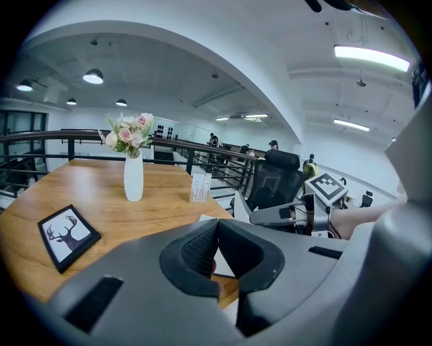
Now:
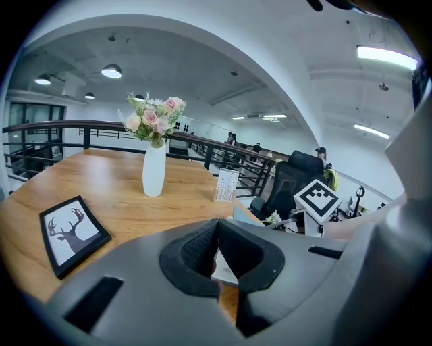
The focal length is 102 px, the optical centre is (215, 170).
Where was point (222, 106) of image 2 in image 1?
[205, 108]
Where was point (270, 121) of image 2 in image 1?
[252, 121]
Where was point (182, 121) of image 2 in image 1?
[166, 125]
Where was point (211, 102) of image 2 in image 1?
[194, 104]
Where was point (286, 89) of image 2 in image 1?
[264, 90]
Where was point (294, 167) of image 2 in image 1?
[271, 164]
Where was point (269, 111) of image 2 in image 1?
[251, 111]
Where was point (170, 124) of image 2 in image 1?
[143, 137]
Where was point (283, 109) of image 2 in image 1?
[264, 109]
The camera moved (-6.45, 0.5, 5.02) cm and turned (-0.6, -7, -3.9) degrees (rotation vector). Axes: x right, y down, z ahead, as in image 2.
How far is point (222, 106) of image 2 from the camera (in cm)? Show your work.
In image 1: (205, 108)
Lens distortion: too large to triangulate
Estimated depth ≈ 516.2 cm
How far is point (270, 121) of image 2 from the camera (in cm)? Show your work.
In image 1: (252, 121)
Lens distortion: too large to triangulate
Estimated depth ≈ 452.3 cm
